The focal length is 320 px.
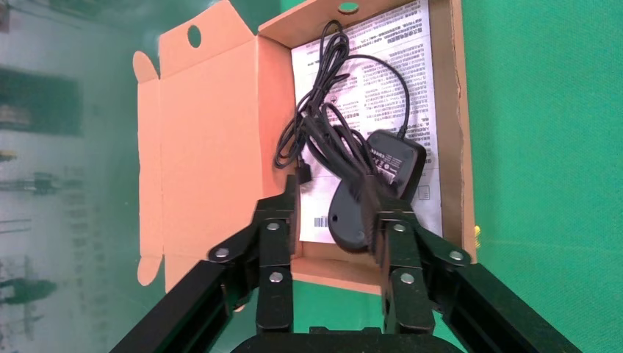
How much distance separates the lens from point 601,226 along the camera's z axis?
18.7 cm

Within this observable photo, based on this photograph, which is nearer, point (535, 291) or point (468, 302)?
point (468, 302)

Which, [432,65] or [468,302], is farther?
[432,65]

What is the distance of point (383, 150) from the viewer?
233mm

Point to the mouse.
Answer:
(347, 218)

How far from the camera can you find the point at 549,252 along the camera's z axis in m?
0.20

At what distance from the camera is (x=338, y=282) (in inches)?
9.54

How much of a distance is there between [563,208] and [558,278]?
4.4cm

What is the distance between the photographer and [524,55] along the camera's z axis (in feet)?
0.67

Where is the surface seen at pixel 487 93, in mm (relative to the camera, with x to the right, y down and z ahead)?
(121, -60, 219)

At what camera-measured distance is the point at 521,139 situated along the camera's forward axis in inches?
8.20

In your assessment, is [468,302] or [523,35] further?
[523,35]

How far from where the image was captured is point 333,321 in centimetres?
30.8

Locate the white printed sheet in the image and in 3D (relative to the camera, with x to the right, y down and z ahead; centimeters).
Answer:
(381, 91), at (5.6, -7.2, 25.9)

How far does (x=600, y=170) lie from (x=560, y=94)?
0.166 feet

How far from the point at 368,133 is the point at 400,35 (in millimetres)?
79

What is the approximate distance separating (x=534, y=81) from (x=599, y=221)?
93mm

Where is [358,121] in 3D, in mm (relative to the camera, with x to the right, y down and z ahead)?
(39, -50, 273)

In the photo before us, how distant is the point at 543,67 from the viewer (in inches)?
7.85
